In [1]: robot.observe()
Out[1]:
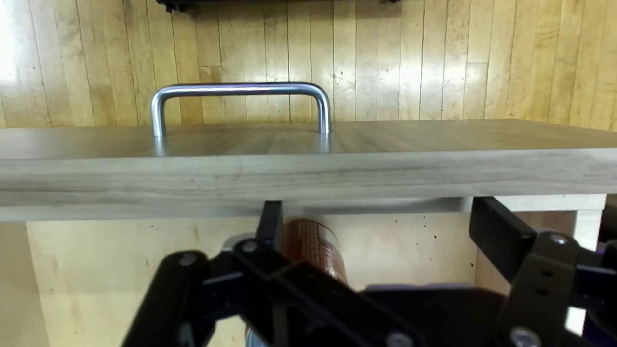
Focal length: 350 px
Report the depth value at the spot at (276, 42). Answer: 93 cm
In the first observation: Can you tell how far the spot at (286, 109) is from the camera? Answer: 97 cm
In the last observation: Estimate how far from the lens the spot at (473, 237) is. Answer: 16 cm
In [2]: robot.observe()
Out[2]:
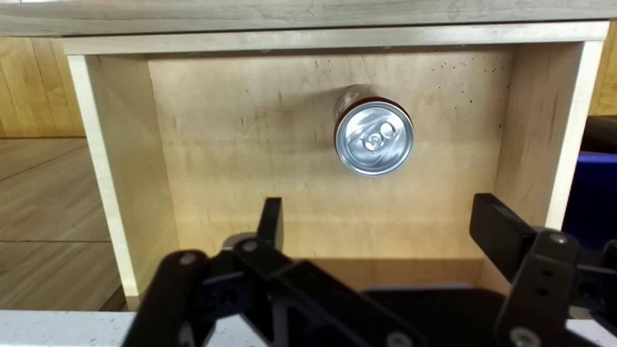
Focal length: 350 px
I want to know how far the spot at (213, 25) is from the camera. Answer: 22 cm
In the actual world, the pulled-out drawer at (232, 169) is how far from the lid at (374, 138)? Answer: 18 cm
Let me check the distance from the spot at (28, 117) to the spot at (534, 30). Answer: 135 cm
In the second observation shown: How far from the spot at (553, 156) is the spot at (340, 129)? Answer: 16 cm
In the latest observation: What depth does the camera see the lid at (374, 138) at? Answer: 24 cm
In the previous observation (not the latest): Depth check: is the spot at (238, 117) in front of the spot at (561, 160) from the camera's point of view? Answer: No
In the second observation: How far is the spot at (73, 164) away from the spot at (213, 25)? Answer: 71 cm
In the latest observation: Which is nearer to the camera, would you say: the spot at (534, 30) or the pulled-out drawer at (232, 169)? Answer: The spot at (534, 30)
